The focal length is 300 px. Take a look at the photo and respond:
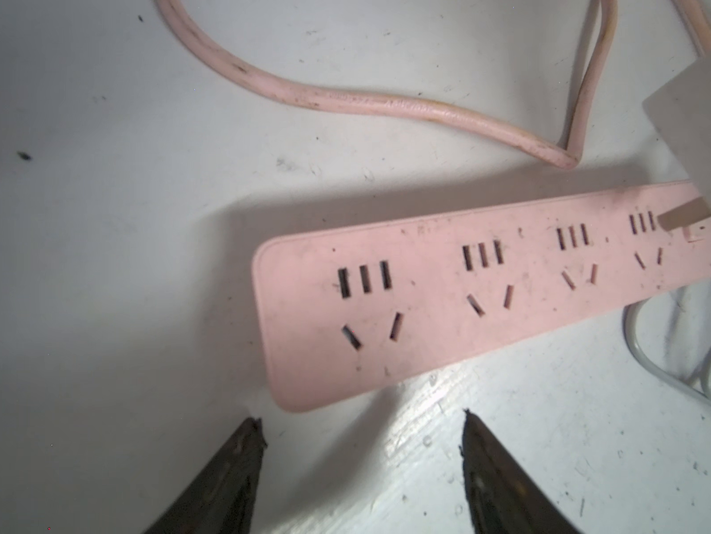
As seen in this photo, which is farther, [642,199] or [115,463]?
[642,199]

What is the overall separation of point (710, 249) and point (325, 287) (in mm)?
182

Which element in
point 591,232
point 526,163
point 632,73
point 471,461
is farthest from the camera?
point 632,73

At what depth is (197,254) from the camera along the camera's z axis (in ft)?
0.32

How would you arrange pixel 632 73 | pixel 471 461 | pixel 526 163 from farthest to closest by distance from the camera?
pixel 632 73 → pixel 526 163 → pixel 471 461

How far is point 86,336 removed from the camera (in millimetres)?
87

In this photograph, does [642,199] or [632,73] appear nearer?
[642,199]

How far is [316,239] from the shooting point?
0.272 feet

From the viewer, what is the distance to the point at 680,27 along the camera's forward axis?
7.71 inches

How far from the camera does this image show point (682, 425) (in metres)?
0.17

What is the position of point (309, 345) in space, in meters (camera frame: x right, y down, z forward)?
(-0.012, 0.019, 0.079)

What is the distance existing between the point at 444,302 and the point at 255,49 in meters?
0.10

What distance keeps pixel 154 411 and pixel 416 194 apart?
0.11m

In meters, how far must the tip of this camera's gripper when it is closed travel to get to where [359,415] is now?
0.01

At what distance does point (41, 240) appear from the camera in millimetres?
85

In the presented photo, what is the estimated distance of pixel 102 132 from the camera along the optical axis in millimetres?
91

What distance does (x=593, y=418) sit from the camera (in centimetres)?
14.5

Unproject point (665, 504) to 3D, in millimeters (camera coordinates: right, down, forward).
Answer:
(159, 114, 156)

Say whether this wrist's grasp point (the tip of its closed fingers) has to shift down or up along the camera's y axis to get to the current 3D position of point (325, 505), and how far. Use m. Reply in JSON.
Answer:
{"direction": "down", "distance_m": 0.028}

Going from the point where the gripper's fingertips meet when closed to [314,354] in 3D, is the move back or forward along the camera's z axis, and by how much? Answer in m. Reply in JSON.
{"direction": "back", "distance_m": 0.017}

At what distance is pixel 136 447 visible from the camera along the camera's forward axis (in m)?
0.09

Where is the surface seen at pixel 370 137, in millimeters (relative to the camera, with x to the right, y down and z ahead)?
(6, -47, 116)

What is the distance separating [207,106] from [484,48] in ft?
0.41

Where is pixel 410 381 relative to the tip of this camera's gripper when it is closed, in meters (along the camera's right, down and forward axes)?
(0.021, -0.007, 0.022)

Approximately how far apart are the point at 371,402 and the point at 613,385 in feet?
0.43

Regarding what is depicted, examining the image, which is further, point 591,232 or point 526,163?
point 526,163

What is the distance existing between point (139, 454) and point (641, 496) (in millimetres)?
223
